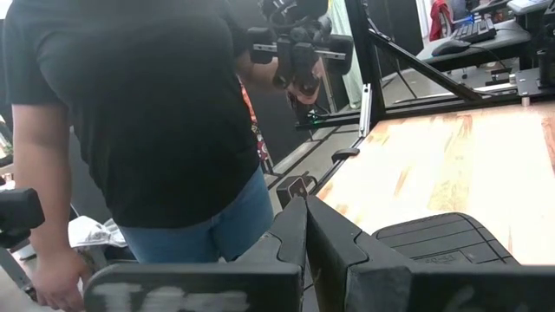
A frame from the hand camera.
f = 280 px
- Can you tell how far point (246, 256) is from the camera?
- about 62 mm
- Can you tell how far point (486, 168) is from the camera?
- about 420 mm
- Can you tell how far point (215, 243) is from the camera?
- about 580 mm
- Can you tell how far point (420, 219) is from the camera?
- about 299 mm
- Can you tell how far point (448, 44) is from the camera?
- about 1012 mm
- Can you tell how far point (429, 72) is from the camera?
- about 665 mm
